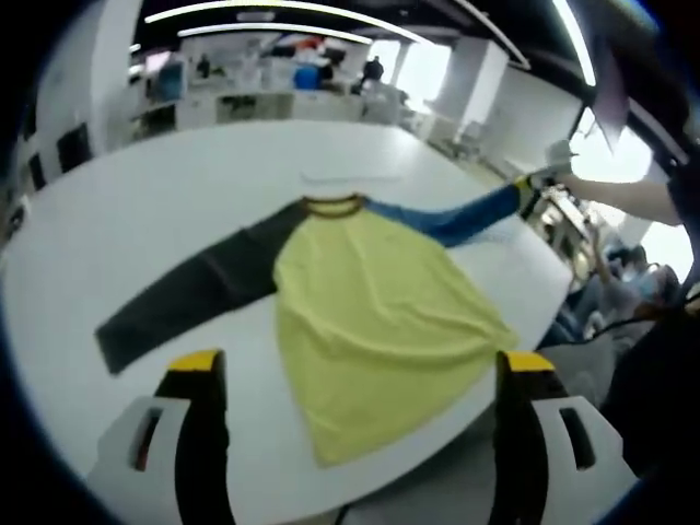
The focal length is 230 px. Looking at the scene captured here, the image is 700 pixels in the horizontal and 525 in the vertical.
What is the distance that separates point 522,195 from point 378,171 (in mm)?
419

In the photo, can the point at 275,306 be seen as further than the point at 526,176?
No

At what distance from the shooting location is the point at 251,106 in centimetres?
351.0

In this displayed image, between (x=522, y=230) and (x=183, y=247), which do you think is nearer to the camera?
(x=183, y=247)

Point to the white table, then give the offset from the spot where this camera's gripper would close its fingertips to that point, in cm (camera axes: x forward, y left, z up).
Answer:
[164,197], offset (25.6, 44.0, 18.4)

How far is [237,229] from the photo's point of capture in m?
0.373

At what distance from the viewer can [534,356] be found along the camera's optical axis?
82mm

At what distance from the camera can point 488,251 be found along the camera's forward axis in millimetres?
509

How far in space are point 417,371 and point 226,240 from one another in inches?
13.98

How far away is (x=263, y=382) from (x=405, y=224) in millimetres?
398

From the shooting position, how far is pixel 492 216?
0.487 m

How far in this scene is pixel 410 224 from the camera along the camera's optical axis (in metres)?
0.492

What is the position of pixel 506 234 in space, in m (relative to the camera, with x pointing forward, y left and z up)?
(0.601, -0.450, 0.065)

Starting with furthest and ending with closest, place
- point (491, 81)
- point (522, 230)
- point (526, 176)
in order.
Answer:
point (491, 81)
point (522, 230)
point (526, 176)

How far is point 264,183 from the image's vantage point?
0.493 meters

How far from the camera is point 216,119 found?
162.1 cm

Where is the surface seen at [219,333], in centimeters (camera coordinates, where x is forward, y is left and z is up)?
(24.3, 17.5, -9.7)

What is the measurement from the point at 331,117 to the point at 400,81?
3684 millimetres
